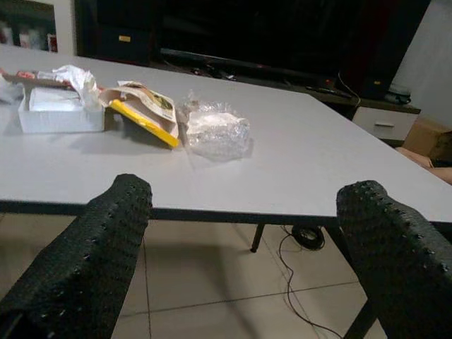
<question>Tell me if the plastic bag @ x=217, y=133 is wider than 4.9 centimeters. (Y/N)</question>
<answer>Y</answer>
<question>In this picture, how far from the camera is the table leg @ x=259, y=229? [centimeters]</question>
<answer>125.3</answer>
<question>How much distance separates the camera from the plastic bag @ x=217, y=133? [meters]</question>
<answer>0.440</answer>
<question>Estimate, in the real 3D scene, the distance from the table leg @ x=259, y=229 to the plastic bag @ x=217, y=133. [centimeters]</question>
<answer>89.1</answer>
